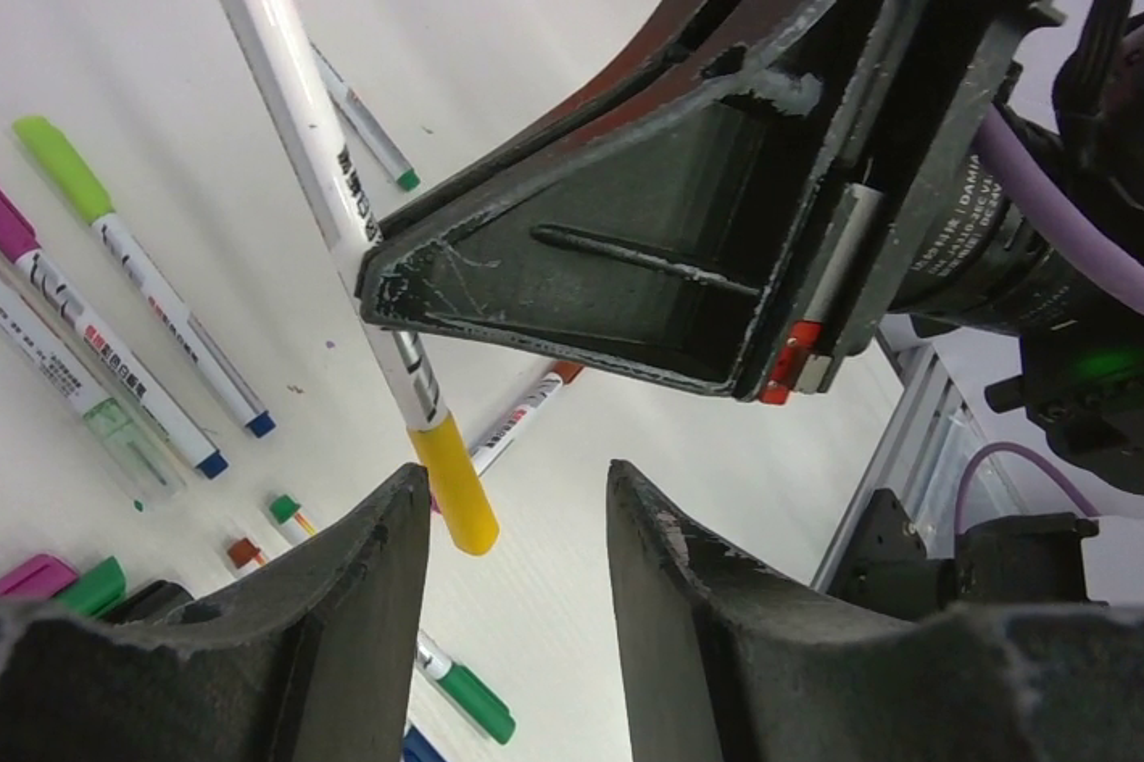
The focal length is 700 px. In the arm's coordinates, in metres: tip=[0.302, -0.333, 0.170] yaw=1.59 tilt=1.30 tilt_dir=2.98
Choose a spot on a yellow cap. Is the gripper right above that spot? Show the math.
Yellow cap: at (464, 506)
Going straight down, the gripper lands at: (466, 493)
Gap right in the picture ≈ 0.002 m
Gap up in the picture ≈ -0.002 m
Picture right, in the arm's axes = (cos(yaw), sin(yaw)) = (cos(1.59), sin(1.59)) = (-0.019, 1.000)
Picture up, in the arm's axes = (-sin(yaw), cos(yaw)) = (-1.000, -0.019)
Move = gap right * picture right + gap up * picture up = 0.002 * (-0.019, 1.000) + (-0.002) * (-1.000, -0.019) = (0.002, 0.002) m
Goal = tip + move = (0.302, -0.333) + (0.002, 0.002) = (0.304, -0.331) m
Distance to move = sqrt(0.002^2 + 0.002^2) = 0.003 m
Lined up (within 0.02 m)? 0.003 < 0.02, so yes
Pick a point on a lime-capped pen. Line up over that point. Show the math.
Lime-capped pen: at (45, 144)
Going straight down, the gripper lands at: (466, 493)
Gap right in the picture ≈ -0.111 m
Gap up in the picture ≈ 0.136 m
Picture right, in the arm's axes = (cos(yaw), sin(yaw)) = (cos(1.59), sin(1.59)) = (-0.019, 1.000)
Picture up, in the arm's axes = (-sin(yaw), cos(yaw)) = (-1.000, -0.019)
Move = gap right * picture right + gap up * picture up = -0.111 * (-0.019, 1.000) + 0.136 * (-1.000, -0.019) = (-0.134, -0.114) m
Goal = tip + move = (0.302, -0.333) + (-0.134, -0.114) = (0.168, -0.447) m
Distance to move = sqrt((-0.134)^2 + (-0.114)^2) = 0.176 m
Lined up before the move (within 0.02 m)? 0.176 >= 0.02, so no
